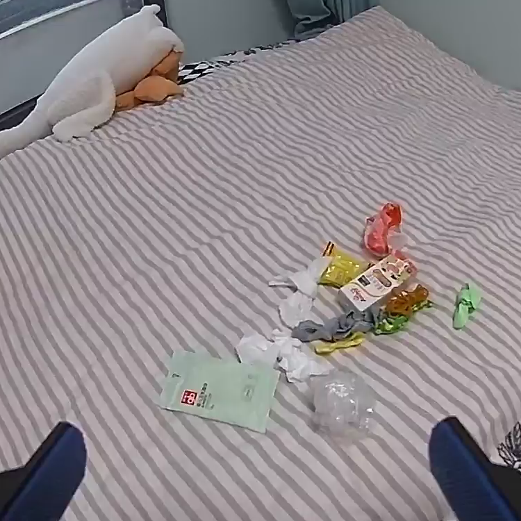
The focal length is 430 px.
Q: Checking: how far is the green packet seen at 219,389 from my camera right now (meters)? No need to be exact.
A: 0.55 m.
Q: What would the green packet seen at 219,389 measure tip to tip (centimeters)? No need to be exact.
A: 15 cm.
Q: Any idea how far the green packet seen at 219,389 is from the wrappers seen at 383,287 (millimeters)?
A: 272 mm.
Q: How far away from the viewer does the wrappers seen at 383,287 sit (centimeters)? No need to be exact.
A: 60 cm.
